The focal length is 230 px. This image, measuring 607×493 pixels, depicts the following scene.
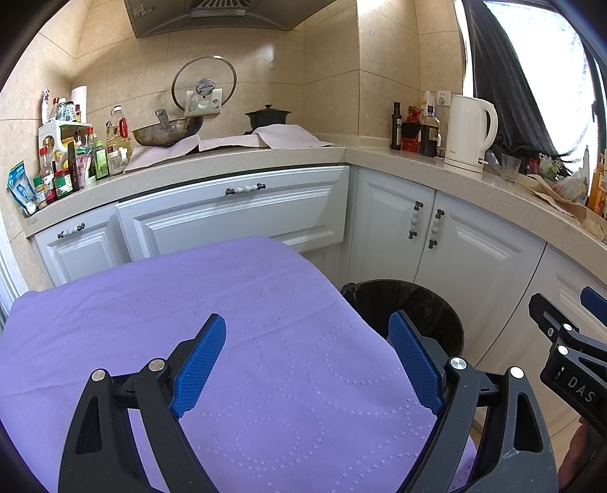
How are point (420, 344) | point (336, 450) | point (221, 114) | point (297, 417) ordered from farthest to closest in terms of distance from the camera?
1. point (221, 114)
2. point (297, 417)
3. point (336, 450)
4. point (420, 344)

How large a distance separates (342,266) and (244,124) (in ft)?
2.96

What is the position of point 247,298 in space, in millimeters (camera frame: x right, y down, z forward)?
(-90, 66, 341)

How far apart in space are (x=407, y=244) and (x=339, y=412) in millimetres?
618

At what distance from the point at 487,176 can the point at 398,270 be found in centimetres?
45.6

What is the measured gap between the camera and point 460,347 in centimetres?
32.9

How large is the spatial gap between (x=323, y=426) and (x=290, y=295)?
202mm

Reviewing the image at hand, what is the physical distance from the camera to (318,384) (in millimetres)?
220

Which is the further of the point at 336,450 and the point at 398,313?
the point at 336,450

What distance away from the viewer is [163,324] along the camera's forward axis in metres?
0.28

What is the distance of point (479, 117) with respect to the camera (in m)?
0.49

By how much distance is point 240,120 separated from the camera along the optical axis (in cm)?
105.9

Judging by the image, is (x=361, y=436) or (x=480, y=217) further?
(x=480, y=217)

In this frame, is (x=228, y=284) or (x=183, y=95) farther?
(x=183, y=95)

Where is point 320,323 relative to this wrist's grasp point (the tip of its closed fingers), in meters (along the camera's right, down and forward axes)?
(0.018, 0.055, 0.166)

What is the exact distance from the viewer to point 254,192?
0.67 m

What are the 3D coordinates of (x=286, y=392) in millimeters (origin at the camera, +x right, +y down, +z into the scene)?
(-20, 143, 211)

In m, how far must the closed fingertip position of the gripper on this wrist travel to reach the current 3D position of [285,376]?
0.14

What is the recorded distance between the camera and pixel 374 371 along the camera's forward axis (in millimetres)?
229

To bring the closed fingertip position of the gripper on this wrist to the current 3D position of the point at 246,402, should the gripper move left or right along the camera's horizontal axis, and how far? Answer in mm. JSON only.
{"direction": "left", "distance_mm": 61}

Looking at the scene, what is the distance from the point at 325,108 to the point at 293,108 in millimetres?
252

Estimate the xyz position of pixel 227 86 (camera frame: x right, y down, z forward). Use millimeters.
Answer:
(-396, -845, 895)

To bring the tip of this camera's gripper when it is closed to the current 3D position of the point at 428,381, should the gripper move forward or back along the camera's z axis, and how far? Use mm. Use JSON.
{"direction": "back", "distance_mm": 63}

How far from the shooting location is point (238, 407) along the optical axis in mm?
190

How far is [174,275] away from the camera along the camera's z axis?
38.4 centimetres

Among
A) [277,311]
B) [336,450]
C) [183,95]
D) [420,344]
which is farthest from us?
[183,95]

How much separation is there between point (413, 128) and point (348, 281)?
0.79 metres
